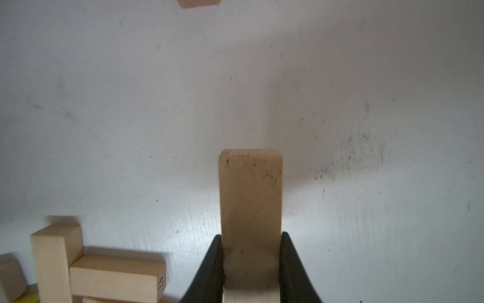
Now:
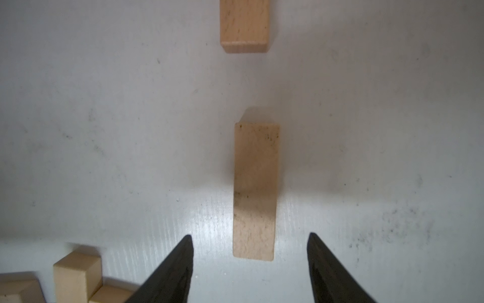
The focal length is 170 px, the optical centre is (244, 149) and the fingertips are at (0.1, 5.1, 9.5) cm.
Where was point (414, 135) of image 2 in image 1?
[356, 67]
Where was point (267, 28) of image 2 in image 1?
out of view
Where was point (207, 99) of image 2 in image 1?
[169, 54]
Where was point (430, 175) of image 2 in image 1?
[375, 101]
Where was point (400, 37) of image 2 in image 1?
out of view
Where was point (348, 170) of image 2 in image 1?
[303, 105]
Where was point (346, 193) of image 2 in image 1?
[305, 127]
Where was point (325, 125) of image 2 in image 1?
[278, 66]
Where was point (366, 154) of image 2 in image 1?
[317, 88]
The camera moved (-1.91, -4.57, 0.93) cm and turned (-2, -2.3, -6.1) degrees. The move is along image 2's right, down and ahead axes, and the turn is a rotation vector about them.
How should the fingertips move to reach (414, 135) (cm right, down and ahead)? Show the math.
In image 1: (356, 67)
Lens distortion: small, but non-square pixels can throw off triangulation
Depth ~ 11.7 cm
Right of the camera ~ 11.7 cm
Down from the camera ~ -0.8 cm
Offset = (right, down, depth) - fingertips = (11.7, -0.8, 11.7) - (0.1, 5.1, 9.5) = (11.6, -5.9, 2.2) cm
Would closing now pinch that exact spot? no
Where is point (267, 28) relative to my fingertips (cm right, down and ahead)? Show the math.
In image 1: out of view, so can't triangulate
Depth ~ 9.9 cm
Right of the camera ~ 1.3 cm
Down from the camera ~ -6.5 cm
Offset = (right, down, depth) - fingertips = (1.3, -6.5, 9.9) - (0.1, 5.1, 9.5) = (1.2, -11.6, 0.4) cm
Would closing now pinch that exact spot? no
